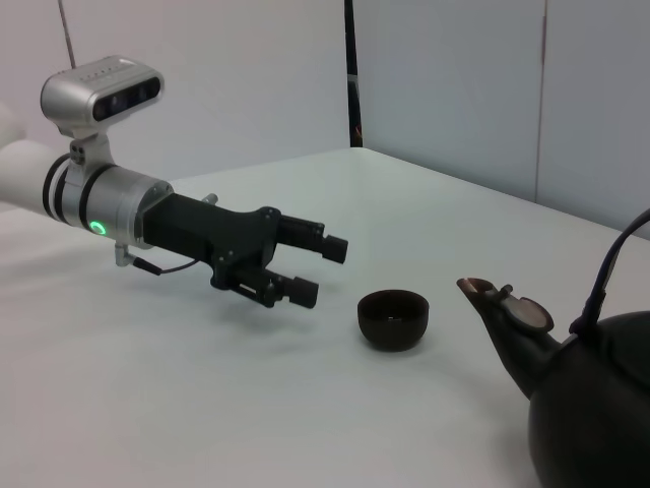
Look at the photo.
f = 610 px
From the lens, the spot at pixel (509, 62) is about 71 cm away.
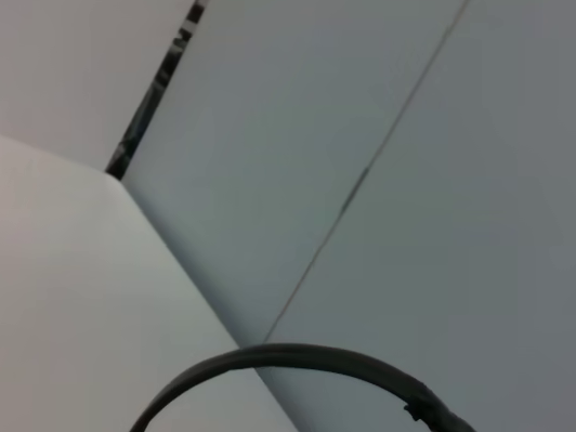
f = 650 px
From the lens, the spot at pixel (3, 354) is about 41 cm away.
